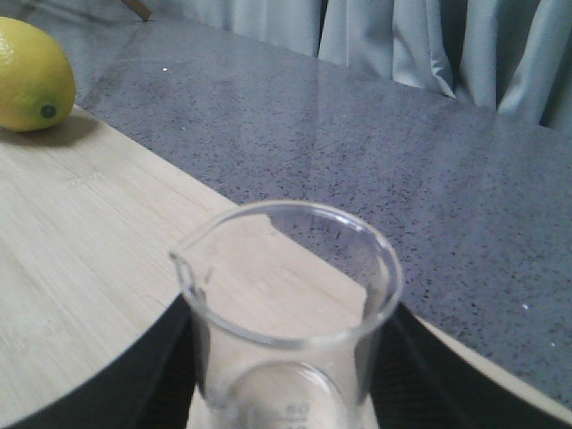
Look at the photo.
the depth at the spot at <53, 69>?

~26.2 cm

Of the spot at <472, 327> and the spot at <72, 120>, which one is farther from the camera?

the spot at <72, 120>

Find which of the spot at <203, 100> and the spot at <209, 313> lies farther from the camera.

the spot at <203, 100>

Tell me how far into the scene the spot at <391, 75> sits, measured from the camera.

~52.3 cm

What's the range from the camera to the spot at <399, 25>?

~48.8 cm

